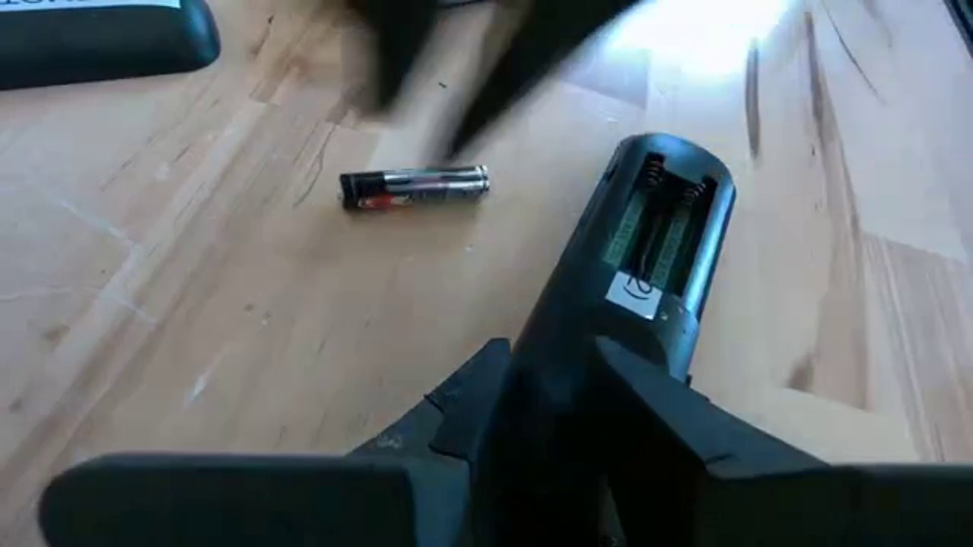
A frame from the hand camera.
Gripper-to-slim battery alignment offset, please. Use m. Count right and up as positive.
[-0.042, 0.031]

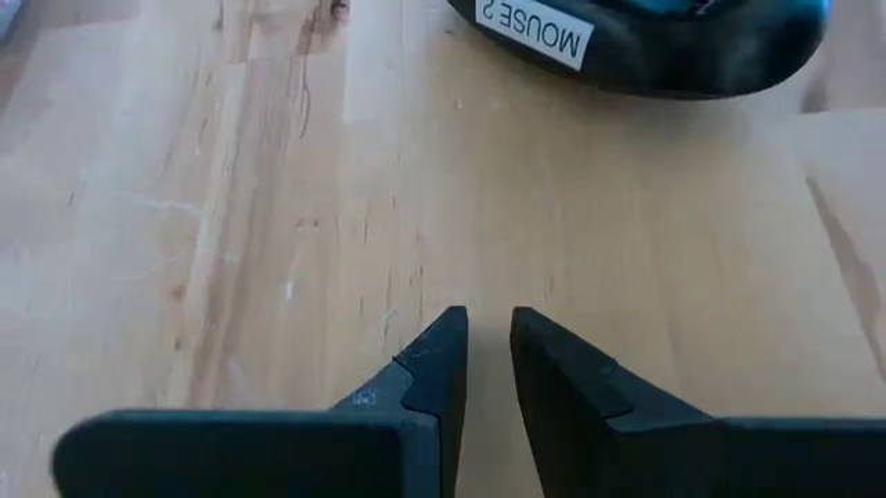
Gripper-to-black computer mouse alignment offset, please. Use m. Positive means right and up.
[0.043, 0.065]

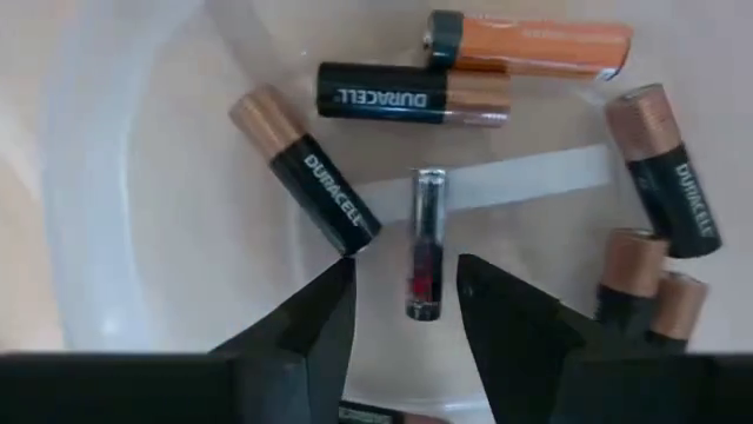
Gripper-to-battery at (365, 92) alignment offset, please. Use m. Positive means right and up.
[-0.013, 0.050]

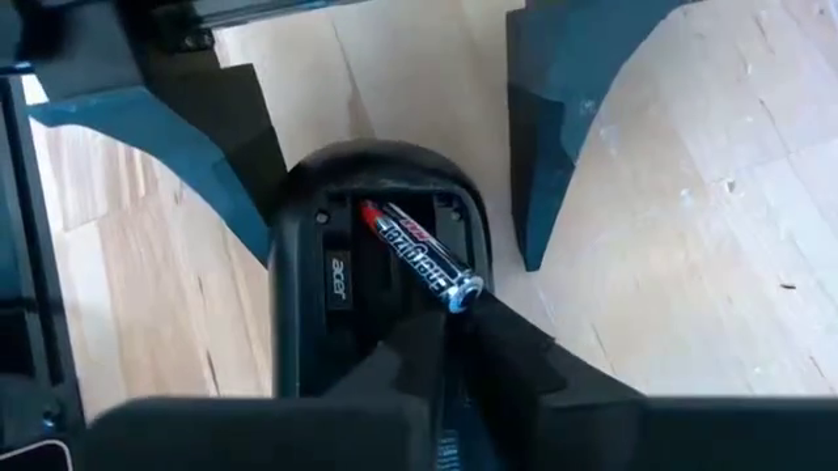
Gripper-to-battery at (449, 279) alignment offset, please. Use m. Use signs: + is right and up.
[-0.004, 0.015]

